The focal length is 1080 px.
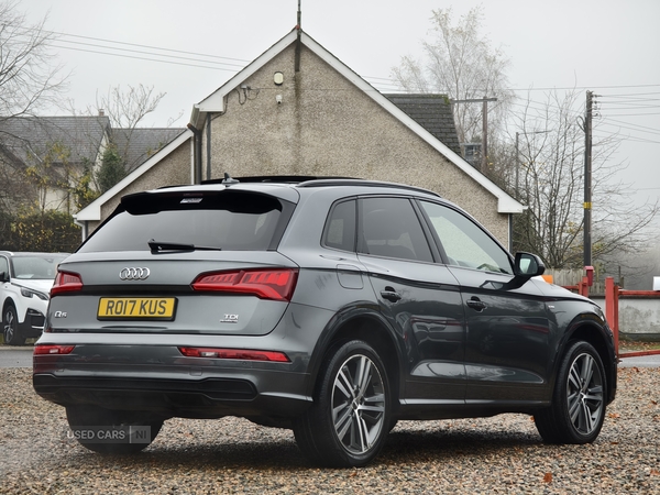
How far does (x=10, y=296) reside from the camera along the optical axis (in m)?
22.2

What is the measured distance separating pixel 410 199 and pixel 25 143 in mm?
34586

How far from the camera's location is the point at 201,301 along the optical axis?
588 cm

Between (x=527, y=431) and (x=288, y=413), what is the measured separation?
12.4ft

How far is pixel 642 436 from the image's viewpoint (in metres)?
8.55

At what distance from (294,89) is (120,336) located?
19669 millimetres

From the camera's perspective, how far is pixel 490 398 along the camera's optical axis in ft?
24.3

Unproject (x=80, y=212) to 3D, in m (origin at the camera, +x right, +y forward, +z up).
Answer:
(-6.13, 26.53, 0.85)

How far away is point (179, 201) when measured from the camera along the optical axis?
257 inches

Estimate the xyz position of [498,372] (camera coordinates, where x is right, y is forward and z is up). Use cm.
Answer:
(117, 746, -86)

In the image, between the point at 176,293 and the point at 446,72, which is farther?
the point at 446,72

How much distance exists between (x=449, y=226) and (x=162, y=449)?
2534 millimetres

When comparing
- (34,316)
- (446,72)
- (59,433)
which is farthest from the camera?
(446,72)

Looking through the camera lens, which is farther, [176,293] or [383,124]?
[383,124]

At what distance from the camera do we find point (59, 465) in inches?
258

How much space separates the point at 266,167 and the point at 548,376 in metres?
17.8

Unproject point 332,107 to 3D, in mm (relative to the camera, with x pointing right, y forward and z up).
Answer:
(65, 25500, 3318)

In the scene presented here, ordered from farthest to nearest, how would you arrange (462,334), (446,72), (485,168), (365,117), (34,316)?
(446,72)
(485,168)
(365,117)
(34,316)
(462,334)

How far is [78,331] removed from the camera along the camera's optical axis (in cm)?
621

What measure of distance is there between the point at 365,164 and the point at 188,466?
19.6 metres

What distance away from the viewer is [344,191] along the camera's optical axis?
22.4ft

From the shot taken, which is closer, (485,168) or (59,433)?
(59,433)

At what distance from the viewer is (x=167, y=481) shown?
5.86 meters
